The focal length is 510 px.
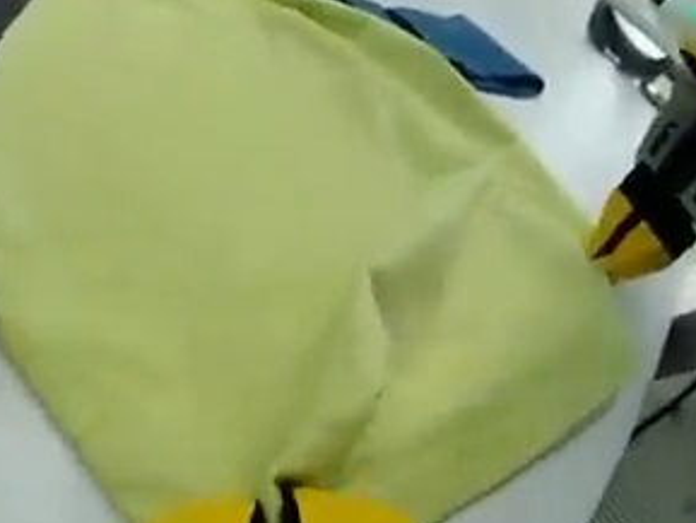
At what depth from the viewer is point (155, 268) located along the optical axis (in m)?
0.15

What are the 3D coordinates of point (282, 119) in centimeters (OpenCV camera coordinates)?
(-3.0, -6.7, 23.4)

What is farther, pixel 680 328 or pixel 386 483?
pixel 680 328

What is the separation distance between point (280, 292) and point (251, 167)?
2.57 inches

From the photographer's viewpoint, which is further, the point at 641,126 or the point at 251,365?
the point at 641,126

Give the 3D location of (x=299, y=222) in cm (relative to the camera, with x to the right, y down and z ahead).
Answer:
(-1.8, -1.5, 19.5)

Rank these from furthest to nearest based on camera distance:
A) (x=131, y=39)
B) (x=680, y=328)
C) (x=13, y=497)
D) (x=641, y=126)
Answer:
(x=641, y=126)
(x=680, y=328)
(x=131, y=39)
(x=13, y=497)

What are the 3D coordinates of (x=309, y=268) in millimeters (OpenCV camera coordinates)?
(-13, 3, 179)

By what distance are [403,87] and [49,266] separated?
0.735 feet

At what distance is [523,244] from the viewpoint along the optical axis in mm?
250

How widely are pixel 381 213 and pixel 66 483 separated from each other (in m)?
0.16

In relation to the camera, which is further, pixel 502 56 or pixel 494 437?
pixel 502 56

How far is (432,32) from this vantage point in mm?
387

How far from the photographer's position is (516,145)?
302 millimetres

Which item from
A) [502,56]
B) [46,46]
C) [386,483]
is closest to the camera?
[386,483]

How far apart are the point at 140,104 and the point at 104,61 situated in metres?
0.04

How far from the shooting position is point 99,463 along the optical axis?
0.12 metres

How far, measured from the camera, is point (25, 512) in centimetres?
10.1

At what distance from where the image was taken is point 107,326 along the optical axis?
5.22 inches

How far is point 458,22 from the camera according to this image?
0.43 meters

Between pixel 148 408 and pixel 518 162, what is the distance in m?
0.25

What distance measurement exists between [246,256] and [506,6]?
639 mm

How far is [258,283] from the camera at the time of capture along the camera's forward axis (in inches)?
6.46
